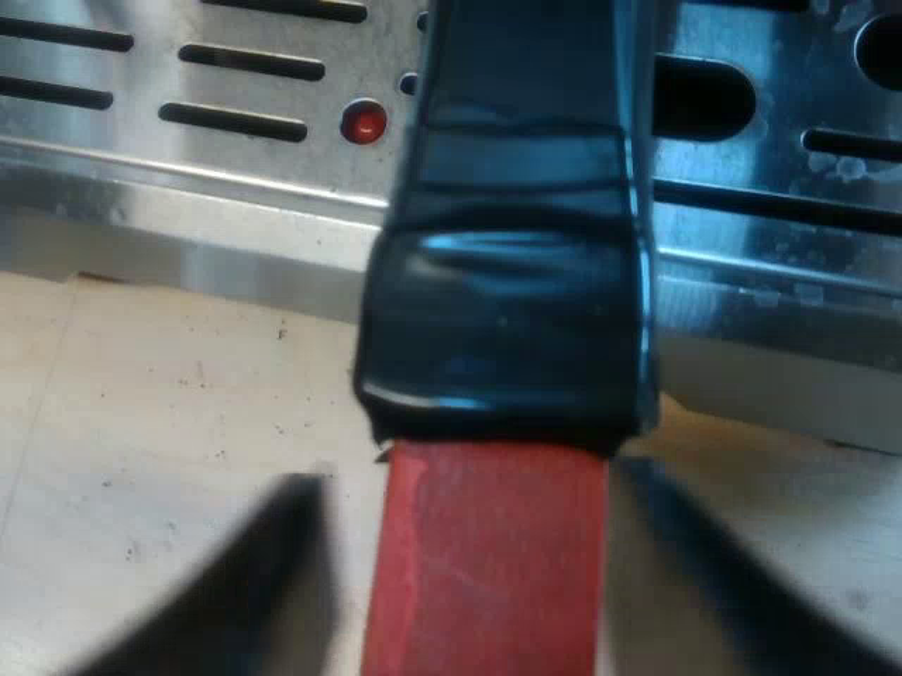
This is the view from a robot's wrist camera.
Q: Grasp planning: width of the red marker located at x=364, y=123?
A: ~1.0 cm
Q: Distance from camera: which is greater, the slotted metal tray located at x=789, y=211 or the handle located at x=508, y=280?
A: the slotted metal tray
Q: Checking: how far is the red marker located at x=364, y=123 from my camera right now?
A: ~19.6 cm
